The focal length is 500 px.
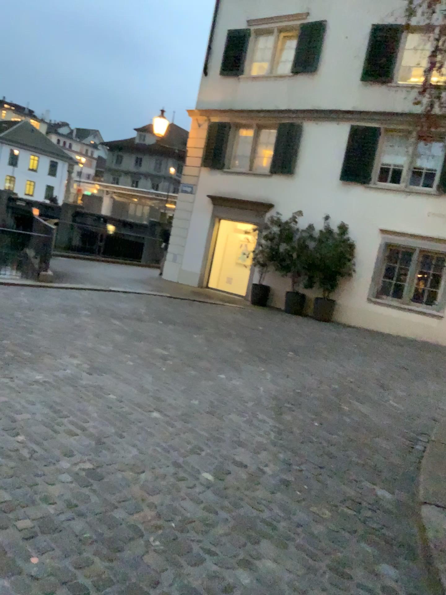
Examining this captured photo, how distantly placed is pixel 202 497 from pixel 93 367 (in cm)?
251

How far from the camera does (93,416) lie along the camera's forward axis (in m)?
3.52

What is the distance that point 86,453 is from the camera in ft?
9.54

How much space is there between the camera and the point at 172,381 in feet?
15.8

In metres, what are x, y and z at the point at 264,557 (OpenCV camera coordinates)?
(0.19, 1.17, 2.18)

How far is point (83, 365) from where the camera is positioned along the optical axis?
4.87 metres

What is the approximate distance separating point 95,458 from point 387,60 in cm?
304

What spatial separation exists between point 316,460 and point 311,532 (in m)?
1.03

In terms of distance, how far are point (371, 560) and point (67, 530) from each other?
1392mm

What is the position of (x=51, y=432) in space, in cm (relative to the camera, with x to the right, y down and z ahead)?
(-107, 89, 312)

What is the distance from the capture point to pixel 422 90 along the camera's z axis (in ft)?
10.7

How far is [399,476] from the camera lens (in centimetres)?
353

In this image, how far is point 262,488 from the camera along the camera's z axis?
2865mm

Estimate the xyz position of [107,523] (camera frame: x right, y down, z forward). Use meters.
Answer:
(-0.52, 1.05, 2.24)

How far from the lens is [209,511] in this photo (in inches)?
98.2

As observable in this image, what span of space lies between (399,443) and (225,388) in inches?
65.7

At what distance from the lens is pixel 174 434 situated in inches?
136
